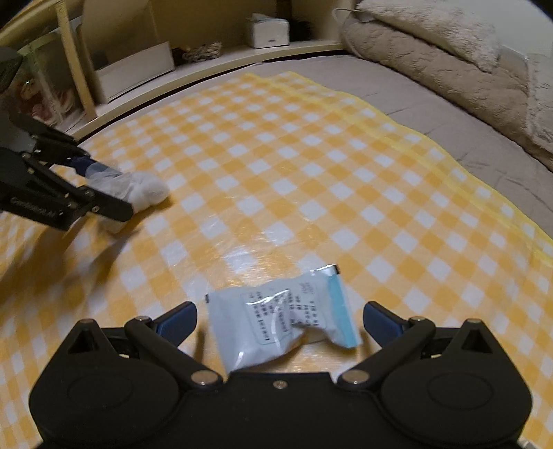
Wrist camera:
Operator: Depth estimate for the white sachet at pixel (282, 321), please.
Robot: ~15.1 cm
Operator: Measure the spot at pixel (270, 108) to the white sachet at pixel (282, 321), straight line.
Robot: ~30.9 cm
Operator: From the camera's point of view, is the spot at pixel (283, 389) more than 4 cm away? Return a boolean.
Robot: True
Operator: Estimate, in the real 3D scene, the distance from the spot at pixel (283, 389) to the spot at pixel (226, 112).
Robot: ~37.0 cm
Operator: In this picture, how far from the camera is the spot at pixel (298, 194)?
Robot: ~24.2 cm
Operator: Distance of the spot at pixel (357, 110) from camera < 18 cm? Return a boolean.
Robot: False
